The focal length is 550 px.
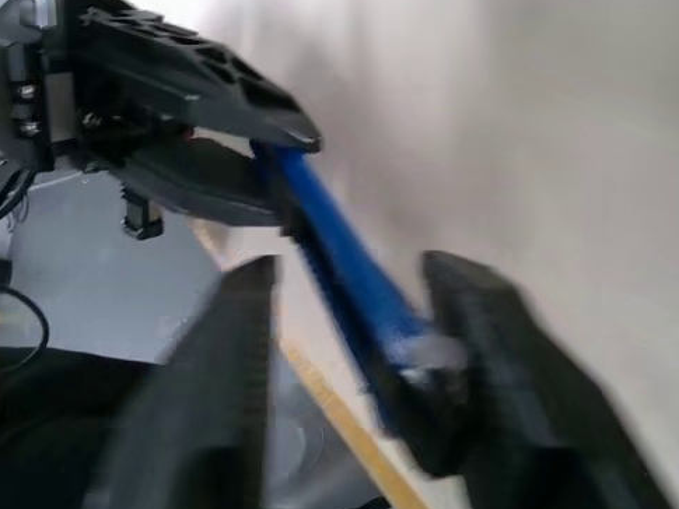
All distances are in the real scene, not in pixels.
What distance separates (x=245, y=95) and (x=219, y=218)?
0.03 m

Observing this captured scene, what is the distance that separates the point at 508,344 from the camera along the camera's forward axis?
0.229ft

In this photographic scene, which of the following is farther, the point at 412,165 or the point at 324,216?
the point at 412,165

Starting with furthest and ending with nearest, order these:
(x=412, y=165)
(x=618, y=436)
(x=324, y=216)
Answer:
1. (x=412, y=165)
2. (x=324, y=216)
3. (x=618, y=436)

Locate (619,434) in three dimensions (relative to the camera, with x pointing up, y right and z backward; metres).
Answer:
(-0.020, 0.032, -0.064)

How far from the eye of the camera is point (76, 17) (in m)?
0.14

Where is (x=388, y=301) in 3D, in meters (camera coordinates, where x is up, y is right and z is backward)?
(-0.008, 0.008, -0.091)

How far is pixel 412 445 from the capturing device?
0.08 meters

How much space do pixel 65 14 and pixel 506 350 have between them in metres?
0.13

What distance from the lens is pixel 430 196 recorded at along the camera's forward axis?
0.493 feet

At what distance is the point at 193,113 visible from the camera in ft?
0.42

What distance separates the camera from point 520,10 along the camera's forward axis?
13.8 centimetres

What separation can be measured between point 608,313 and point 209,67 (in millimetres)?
103

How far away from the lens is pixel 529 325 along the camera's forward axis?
0.07m

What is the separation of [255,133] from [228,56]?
2.7 centimetres

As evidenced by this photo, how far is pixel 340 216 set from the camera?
112 millimetres

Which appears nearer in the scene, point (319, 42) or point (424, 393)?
point (424, 393)

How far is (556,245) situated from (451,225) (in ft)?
0.09

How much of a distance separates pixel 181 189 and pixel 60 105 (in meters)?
0.04

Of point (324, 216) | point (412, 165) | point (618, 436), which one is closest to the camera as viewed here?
point (618, 436)

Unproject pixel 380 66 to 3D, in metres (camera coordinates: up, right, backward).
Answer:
(0.059, 0.013, -0.171)

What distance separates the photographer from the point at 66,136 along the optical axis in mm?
144
